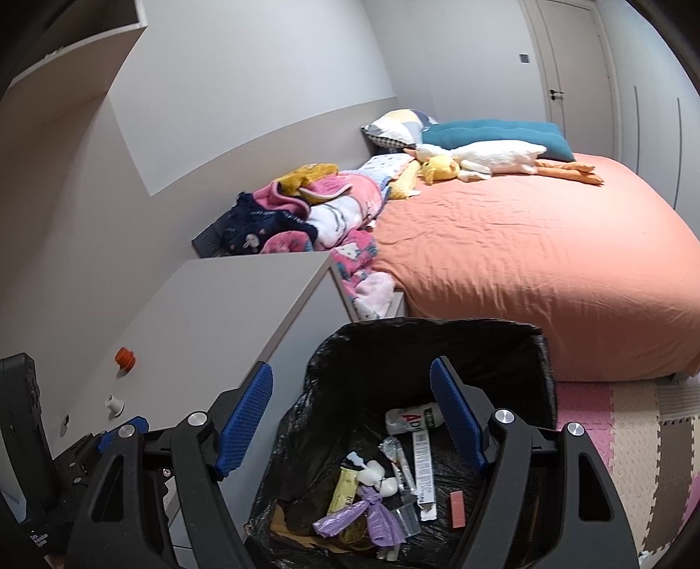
how far is it point column 190, row 252 to the black-lined bin located at column 438, row 342
(Unit: inches) Digits only.

27

How far is point column 339, row 214 away from point column 551, row 137 in inches? Digits only.

58

Would the black-lined bin located at column 438, row 342 be more than 40 inches from the camera in this shot?

No

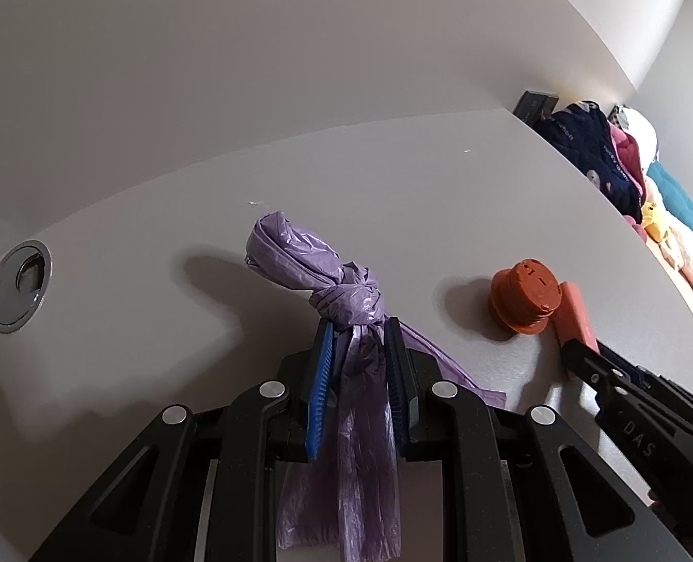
how far is it the knotted purple plastic bag located at column 302, row 260 to point column 162, row 340
(Unit: inches) Digits only.

3

How far is point column 532, row 388 away from point column 329, row 488 in inches? Digits only.

5

Would point column 532, row 388 be more than 3 inches from the camera in this shot?

Yes

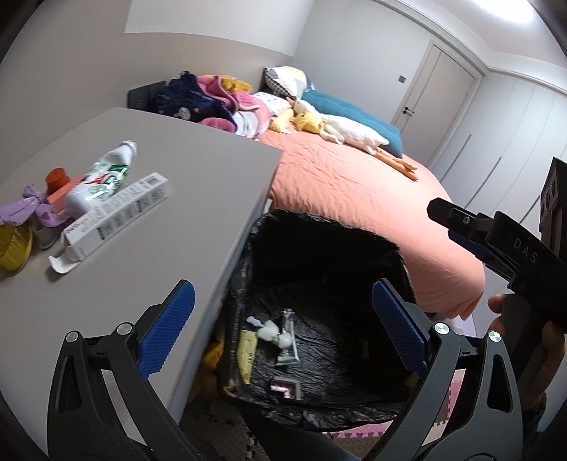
how far is it the orange bed located at column 354, row 191 to the black bag located at column 329, row 244
(Unit: inches) Digits only.

25

How far is the yellow wrapper located at column 247, row 349 away from the grey table located at column 184, row 198 in inches? Digits only.

13

Would the orange bed located at column 354, row 191 be more than 90 inches from the camera in this shot?

No

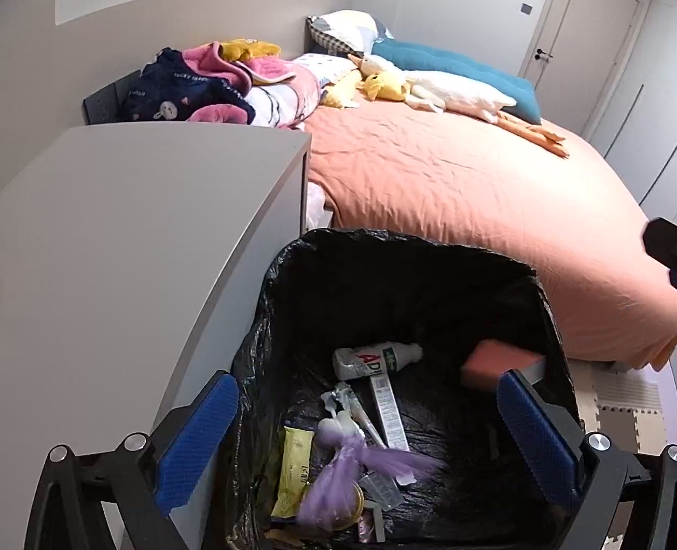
how far is it the pale table located at column 134, row 252 to the blurred purple scrap located at column 347, row 475
(Unit: inches) Digits only.

13

How far is the bed located at column 471, row 185 away from the yellow packet located at column 292, row 467 in inches? Digits only.

34

Would the bed located at column 471, row 185 be more than 73 inches from the camera in this shot?

No

